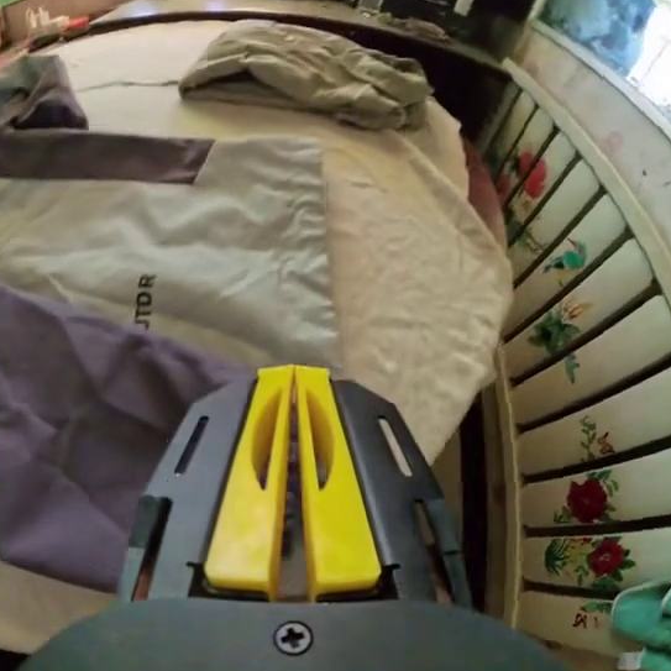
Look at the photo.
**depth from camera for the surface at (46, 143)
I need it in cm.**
29.7

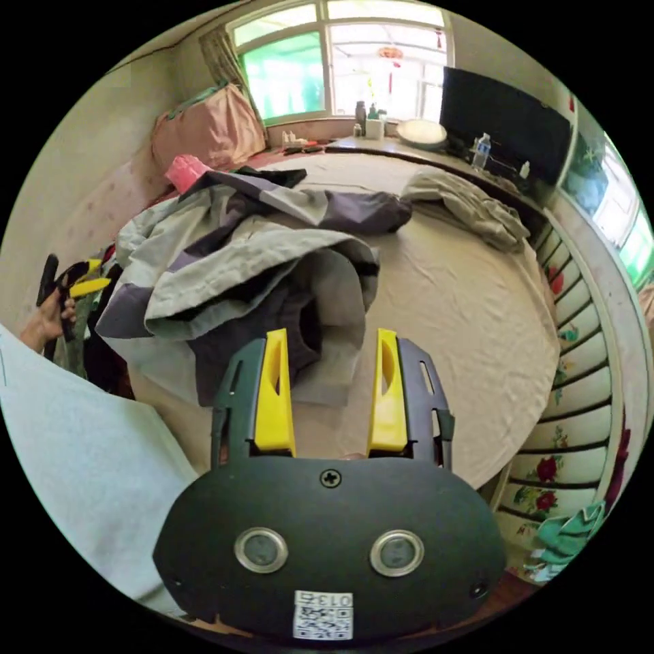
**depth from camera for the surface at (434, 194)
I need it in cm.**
39.1

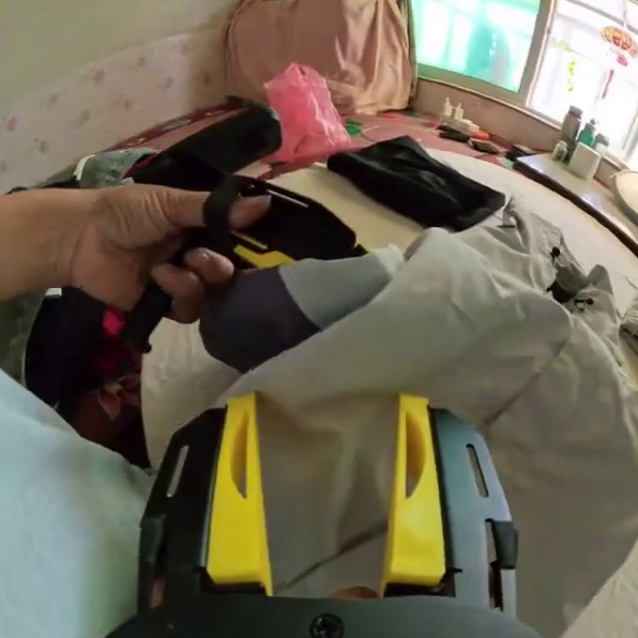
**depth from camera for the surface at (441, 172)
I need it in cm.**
65.6

